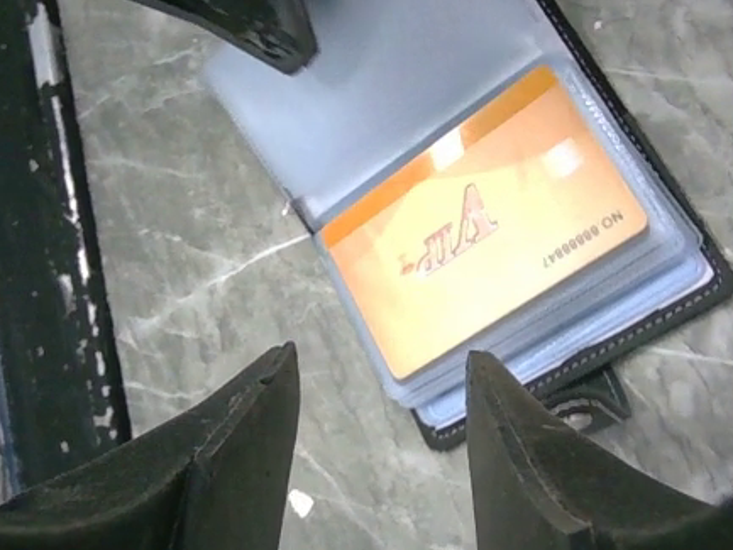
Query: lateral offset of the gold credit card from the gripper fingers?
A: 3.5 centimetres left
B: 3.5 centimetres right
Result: B
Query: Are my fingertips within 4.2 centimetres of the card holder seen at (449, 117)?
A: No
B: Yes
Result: A
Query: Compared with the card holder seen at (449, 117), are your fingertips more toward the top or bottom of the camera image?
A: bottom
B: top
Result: A
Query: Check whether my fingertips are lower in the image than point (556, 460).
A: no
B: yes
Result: A
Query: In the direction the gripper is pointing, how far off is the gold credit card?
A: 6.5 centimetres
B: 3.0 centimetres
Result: A
